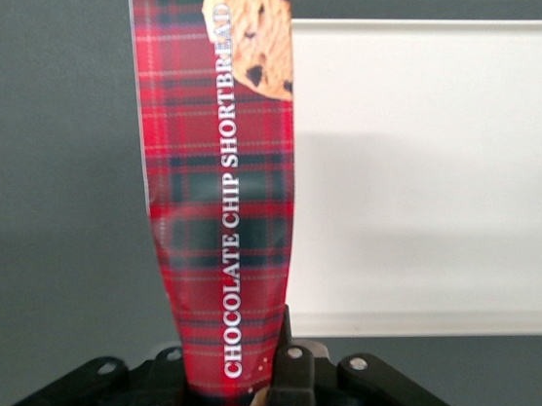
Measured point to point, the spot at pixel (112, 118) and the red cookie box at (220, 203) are 0.26 m apart.
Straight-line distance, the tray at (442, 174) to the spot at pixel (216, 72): 0.29 m.
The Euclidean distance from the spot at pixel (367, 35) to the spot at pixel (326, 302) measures 0.24 m.
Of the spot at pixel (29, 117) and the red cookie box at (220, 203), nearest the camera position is the red cookie box at (220, 203).
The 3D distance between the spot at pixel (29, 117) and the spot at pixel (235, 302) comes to 0.30 m.
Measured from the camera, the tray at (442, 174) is 0.34 m away.
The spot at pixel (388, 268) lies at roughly 0.35 m from the camera.
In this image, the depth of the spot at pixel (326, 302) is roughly 0.35 m.
